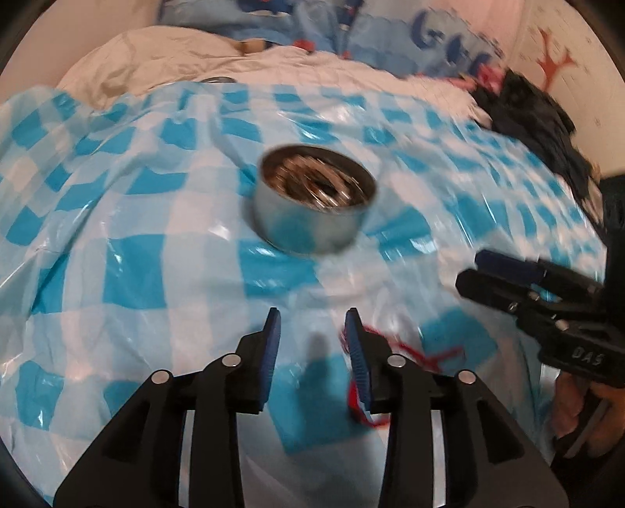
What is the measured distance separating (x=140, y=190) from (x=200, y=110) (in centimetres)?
17.2

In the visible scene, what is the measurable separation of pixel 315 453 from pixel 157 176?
10.56 inches

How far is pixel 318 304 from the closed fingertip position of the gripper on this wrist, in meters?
0.027

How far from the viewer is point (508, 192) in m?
0.297

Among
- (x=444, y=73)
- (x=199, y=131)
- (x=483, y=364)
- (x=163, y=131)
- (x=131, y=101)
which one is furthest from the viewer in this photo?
(x=444, y=73)

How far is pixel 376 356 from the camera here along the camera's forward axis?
0.269 feet

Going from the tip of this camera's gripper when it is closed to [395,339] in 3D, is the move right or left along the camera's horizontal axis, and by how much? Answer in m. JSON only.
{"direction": "right", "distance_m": 0.059}

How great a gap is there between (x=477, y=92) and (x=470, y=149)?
2.806 ft

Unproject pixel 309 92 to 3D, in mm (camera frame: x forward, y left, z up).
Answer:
(472, 3, 381)

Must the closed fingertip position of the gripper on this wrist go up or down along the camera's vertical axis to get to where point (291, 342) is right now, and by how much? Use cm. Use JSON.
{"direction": "down", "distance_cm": 2.0}

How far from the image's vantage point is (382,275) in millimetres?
173

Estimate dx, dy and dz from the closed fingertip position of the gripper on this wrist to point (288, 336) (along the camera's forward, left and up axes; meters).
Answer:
(0.014, 0.013, -0.016)

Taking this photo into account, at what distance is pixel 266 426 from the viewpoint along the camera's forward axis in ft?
0.322

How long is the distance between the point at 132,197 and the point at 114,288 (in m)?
0.085

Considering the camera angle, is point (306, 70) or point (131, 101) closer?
point (131, 101)

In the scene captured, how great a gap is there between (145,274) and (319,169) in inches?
6.14

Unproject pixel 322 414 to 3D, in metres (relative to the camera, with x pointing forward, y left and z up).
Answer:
(0.111, -0.007, -0.088)

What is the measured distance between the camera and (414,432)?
0.045 metres

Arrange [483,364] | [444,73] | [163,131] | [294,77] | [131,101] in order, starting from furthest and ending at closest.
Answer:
[444,73]
[294,77]
[131,101]
[163,131]
[483,364]

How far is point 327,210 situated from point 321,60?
0.819 meters

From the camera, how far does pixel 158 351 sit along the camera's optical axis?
0.123 metres

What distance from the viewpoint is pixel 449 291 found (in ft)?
0.587

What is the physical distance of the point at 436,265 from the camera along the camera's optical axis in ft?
0.618

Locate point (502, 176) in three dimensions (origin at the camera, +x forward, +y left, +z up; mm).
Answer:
(356, -389, 159)

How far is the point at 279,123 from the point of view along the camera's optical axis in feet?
1.009

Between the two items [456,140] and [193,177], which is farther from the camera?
[456,140]

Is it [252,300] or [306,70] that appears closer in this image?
[252,300]
